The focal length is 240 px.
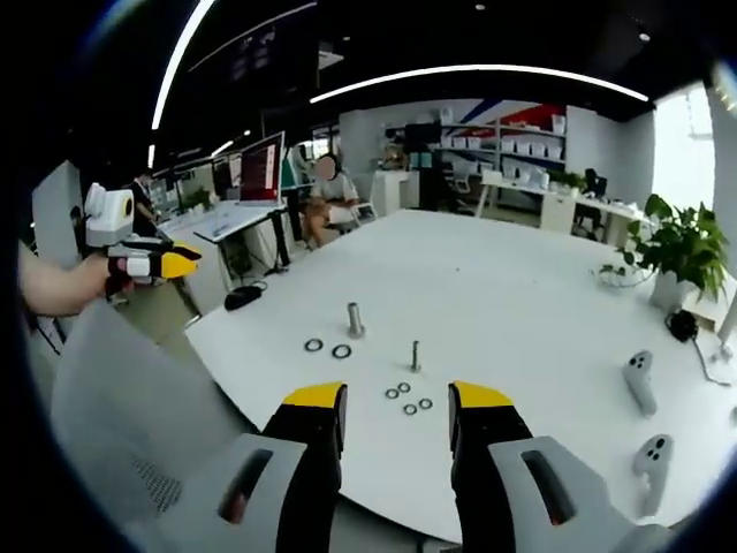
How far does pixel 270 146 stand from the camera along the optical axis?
2.159 ft

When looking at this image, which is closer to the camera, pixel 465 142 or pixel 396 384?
pixel 396 384

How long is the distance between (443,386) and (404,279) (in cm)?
33.0

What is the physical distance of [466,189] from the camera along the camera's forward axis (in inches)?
171.34

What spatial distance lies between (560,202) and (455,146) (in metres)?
3.383

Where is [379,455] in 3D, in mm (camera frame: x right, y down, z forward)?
(-9, 210, 232)

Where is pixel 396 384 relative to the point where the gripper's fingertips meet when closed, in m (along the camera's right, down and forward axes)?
(0.002, 0.099, 0.203)

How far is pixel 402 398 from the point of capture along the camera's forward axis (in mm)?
308

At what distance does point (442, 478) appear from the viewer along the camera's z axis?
0.649 ft

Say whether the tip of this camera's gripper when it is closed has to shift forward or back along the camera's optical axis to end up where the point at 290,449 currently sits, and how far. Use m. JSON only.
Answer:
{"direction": "back", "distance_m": 0.073}

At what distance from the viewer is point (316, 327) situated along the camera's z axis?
455mm

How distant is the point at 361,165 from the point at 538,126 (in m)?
4.271

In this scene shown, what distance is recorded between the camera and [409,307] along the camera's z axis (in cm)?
50.3

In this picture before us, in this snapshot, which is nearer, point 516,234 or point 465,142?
point 516,234

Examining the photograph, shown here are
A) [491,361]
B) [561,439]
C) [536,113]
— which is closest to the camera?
[561,439]

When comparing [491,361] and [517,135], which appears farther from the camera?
[517,135]

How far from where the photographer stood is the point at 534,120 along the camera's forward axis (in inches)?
145.23

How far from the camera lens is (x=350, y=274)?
64.6cm

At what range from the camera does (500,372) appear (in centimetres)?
32.8

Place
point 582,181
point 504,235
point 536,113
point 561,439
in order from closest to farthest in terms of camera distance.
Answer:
point 561,439, point 504,235, point 582,181, point 536,113

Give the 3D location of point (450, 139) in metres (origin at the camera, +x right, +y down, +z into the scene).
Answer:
(1.451, -3.134, 4.815)

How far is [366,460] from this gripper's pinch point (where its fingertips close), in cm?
19.0

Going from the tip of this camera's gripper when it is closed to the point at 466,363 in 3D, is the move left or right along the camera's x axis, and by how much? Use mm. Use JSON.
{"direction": "right", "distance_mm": 114}

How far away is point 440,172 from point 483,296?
4.083m

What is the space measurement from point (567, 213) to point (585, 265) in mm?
2204

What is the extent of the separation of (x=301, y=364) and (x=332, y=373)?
0.060 m

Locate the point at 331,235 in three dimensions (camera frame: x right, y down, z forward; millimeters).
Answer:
(-530, -394, 2246)
